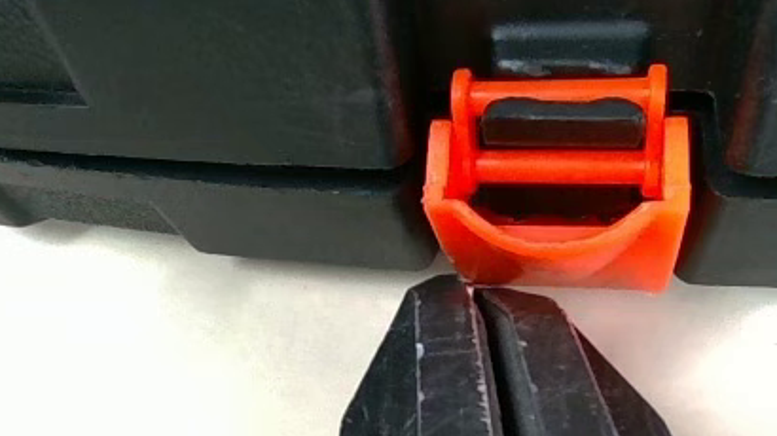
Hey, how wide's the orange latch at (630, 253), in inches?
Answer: 1.0 in.
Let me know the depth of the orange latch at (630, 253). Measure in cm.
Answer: 7.8 cm.
